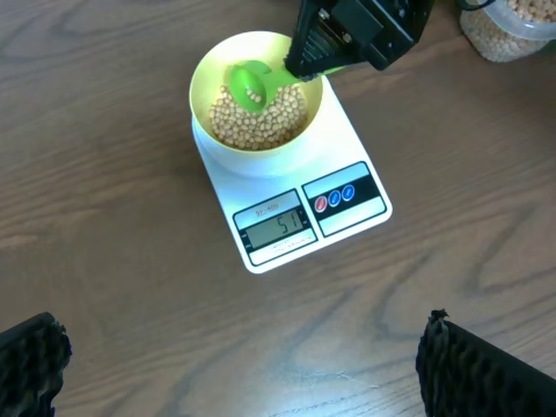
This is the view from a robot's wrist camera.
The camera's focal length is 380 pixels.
(1) Depth reading at the spot at x=506, y=251? Tell me briefly.
Solution: The depth is 37.4 cm.
(2) Depth reading at the spot at x=526, y=382? Tell me briefly.
Solution: The depth is 7.0 cm.
(3) Depth reading at the spot at x=460, y=282? Tell me briefly.
Solution: The depth is 36.7 cm.
(4) Depth reading at the spot at x=136, y=180? Tell me briefly.
Solution: The depth is 39.5 cm.
(5) Depth reading at the spot at x=375, y=200? Tell me briefly.
Solution: The depth is 37.0 cm.
(6) Depth reading at the spot at x=402, y=345? Tell me briefly.
Solution: The depth is 35.2 cm.
(7) What's the distance from my viewpoint to the spot at x=161, y=304? Tell me briefly.
Solution: I'd say 36.1 cm.
(8) How far is the spot at x=375, y=200 from the spot at x=136, y=180? Tell me briefly.
Solution: Just about 24.9 cm.
